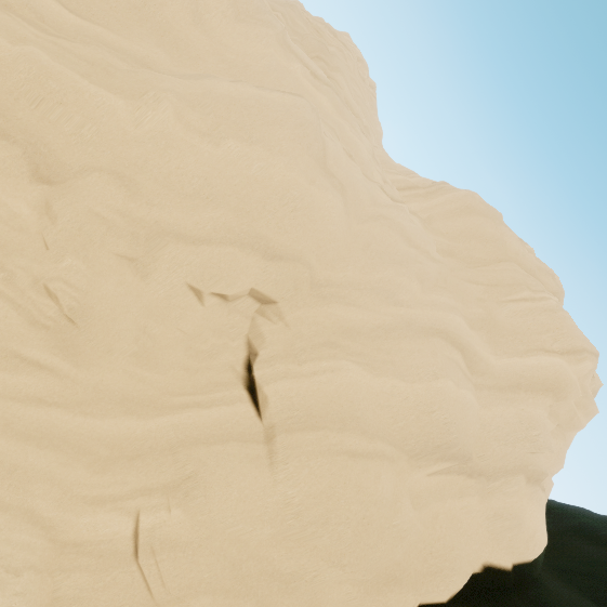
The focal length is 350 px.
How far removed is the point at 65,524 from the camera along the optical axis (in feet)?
20.6

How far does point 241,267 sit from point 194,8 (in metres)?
6.26

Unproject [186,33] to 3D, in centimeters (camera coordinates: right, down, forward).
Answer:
(-272, -628, 770)

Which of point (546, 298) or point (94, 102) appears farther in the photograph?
point (546, 298)

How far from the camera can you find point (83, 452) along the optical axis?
6.55 m

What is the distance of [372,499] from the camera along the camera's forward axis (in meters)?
6.23

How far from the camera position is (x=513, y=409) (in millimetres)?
7850

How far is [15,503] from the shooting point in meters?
5.96

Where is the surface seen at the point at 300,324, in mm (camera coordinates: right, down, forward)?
(-81, 420, 7367)

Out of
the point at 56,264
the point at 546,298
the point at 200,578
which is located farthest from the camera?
the point at 546,298

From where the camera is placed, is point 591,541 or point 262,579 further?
point 591,541

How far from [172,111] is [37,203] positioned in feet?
9.76

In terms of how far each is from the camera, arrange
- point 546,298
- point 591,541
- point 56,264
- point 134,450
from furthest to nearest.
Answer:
point 591,541 > point 546,298 > point 134,450 > point 56,264

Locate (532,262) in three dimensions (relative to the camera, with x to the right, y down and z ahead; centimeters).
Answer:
(712, -131, 1099)

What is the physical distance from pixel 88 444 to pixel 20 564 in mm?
1954

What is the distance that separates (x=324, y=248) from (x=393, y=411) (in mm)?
3666

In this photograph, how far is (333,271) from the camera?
7.75 m

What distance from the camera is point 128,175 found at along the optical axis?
20.4 ft

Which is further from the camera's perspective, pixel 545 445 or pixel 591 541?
pixel 591 541

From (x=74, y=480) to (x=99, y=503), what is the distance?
2.06 ft

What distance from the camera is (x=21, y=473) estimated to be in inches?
236

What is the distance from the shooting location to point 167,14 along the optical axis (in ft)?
24.6

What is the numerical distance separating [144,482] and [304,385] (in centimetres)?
347
